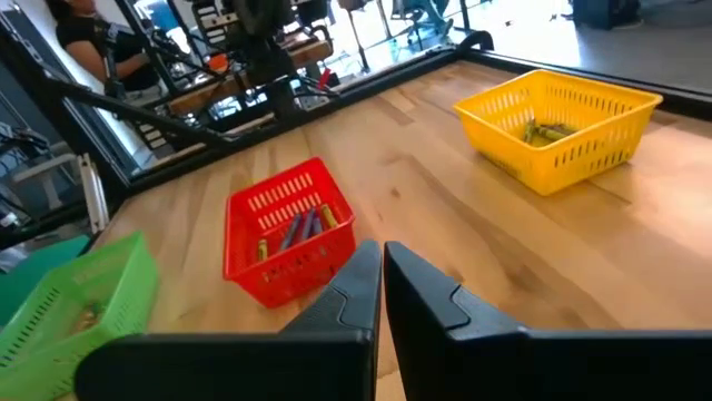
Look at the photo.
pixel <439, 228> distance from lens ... 0.327m
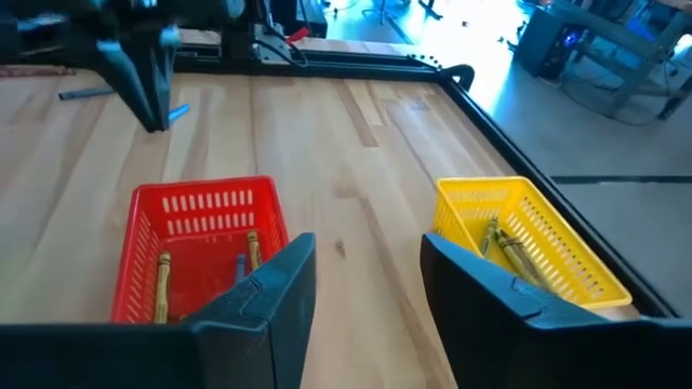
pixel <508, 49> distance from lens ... 3.595m
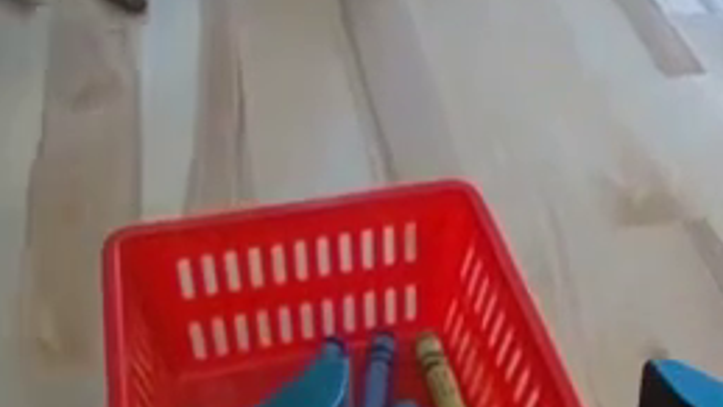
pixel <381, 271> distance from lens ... 0.293m
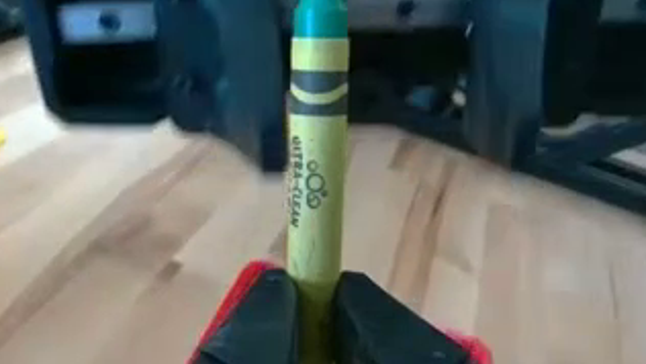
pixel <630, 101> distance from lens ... 0.183m
